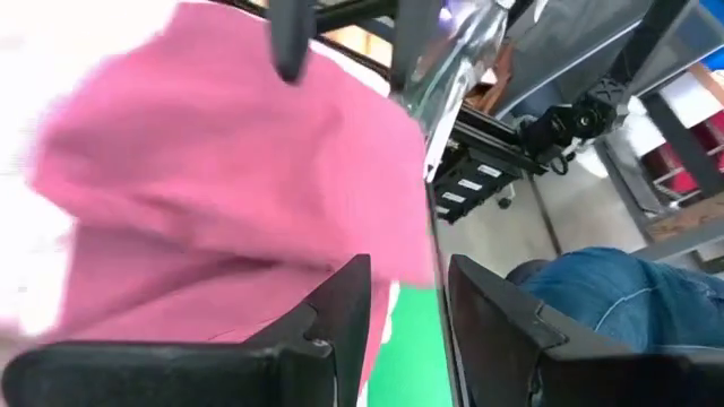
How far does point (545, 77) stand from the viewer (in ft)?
3.061

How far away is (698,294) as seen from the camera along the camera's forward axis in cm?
60.7

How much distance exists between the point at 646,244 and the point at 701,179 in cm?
57.7

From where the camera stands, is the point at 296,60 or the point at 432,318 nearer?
the point at 296,60

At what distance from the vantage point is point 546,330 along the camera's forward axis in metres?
0.062

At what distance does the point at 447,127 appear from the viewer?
18.17 inches

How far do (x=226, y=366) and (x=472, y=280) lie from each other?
63 millimetres

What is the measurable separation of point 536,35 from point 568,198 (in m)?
1.806

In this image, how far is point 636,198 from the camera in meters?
1.984

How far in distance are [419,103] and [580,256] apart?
46.1 centimetres

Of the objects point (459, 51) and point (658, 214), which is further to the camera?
point (658, 214)

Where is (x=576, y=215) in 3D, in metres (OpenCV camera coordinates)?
(1.419, 0.057, 2.439)

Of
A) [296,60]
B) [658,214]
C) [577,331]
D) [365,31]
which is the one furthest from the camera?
[658,214]

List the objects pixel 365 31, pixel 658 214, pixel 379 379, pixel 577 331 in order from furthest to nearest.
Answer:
1. pixel 658 214
2. pixel 365 31
3. pixel 379 379
4. pixel 577 331

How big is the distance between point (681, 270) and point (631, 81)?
1.282 ft

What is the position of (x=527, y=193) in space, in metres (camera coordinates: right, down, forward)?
(1.017, -0.081, 2.279)

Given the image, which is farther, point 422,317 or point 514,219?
point 514,219

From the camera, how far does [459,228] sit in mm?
1769

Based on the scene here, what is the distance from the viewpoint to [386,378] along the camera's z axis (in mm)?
309

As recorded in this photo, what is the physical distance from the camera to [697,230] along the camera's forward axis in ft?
5.001

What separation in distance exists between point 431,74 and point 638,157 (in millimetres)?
2539

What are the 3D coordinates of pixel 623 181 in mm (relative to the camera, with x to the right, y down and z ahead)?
(1459, -143, 2041)

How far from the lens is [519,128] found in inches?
25.35
